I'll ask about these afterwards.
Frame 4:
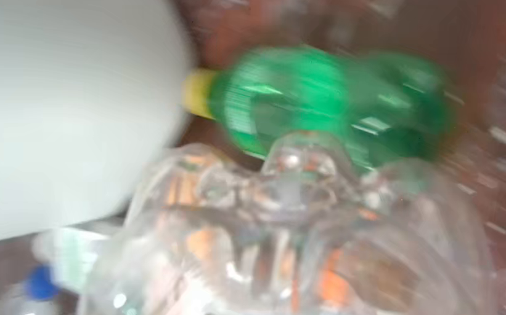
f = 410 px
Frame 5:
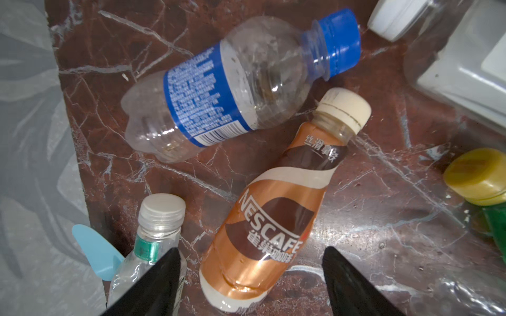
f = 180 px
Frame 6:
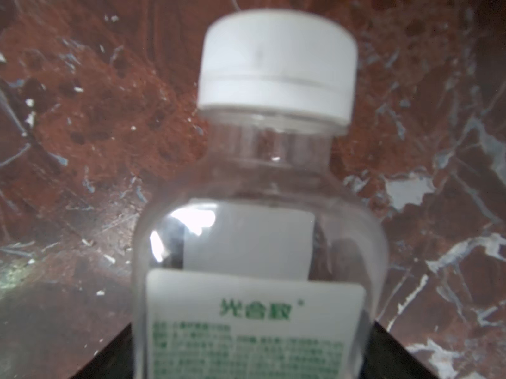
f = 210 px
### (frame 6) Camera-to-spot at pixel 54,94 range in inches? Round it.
About 3 inches

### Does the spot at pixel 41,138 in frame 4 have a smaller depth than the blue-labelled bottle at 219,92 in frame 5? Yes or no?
No

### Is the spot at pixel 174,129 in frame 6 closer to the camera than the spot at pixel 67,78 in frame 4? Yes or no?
Yes

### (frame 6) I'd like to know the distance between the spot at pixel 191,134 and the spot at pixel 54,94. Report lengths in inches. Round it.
About 2 inches

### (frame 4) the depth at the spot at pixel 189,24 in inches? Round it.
About 14 inches

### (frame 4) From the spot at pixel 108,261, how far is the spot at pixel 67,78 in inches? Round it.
About 8 inches

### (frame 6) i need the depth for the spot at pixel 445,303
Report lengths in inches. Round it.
About 4 inches

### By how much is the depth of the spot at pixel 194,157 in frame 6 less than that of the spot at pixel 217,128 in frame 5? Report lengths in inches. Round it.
1 inch

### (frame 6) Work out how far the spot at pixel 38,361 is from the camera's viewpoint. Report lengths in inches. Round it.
About 4 inches

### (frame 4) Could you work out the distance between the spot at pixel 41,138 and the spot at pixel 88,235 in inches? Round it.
About 6 inches

